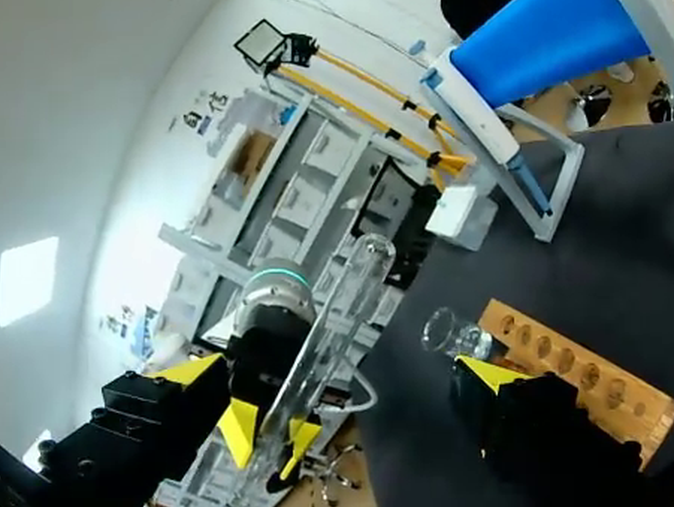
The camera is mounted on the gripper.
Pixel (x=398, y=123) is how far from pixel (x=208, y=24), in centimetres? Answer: Roughly 180.0 centimetres.
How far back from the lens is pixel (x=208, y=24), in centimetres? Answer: Roughly 194.7 centimetres.
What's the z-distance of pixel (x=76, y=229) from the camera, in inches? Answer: Roughly 74.3 inches.
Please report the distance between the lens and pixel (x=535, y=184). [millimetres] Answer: Roughly 280 millimetres.
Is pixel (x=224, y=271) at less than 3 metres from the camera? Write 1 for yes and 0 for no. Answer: 1
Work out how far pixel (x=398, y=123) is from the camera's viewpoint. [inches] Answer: Roughly 86.2 inches.
